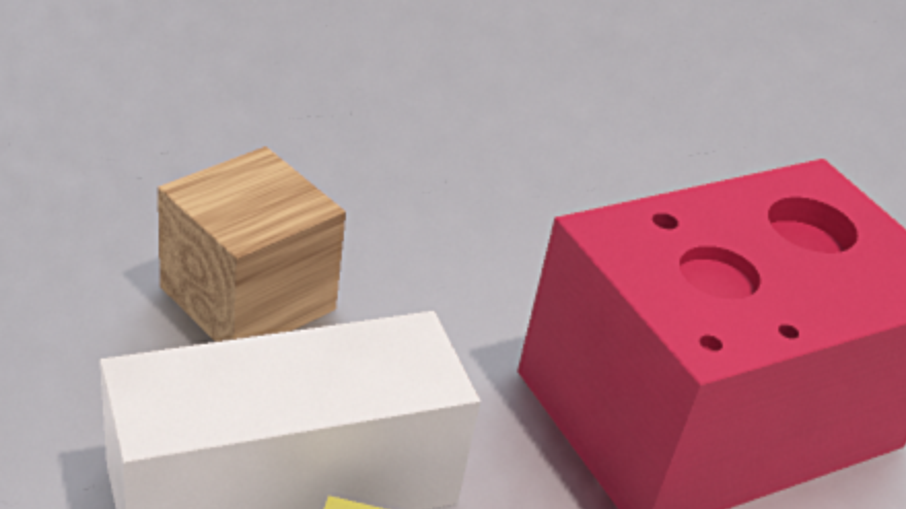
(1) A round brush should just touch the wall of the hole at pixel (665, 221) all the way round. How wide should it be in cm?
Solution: 1
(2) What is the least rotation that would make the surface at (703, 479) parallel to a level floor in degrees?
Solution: 90
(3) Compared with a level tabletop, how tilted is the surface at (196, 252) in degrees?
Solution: 90
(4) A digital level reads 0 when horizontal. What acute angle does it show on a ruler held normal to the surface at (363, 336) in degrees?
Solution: 90
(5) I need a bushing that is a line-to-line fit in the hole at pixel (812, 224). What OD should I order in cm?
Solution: 3
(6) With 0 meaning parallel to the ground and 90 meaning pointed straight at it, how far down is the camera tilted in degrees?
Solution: 39
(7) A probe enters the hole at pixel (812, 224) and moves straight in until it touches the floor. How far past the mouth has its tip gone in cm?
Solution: 1
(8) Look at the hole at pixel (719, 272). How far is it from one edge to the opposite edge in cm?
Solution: 3
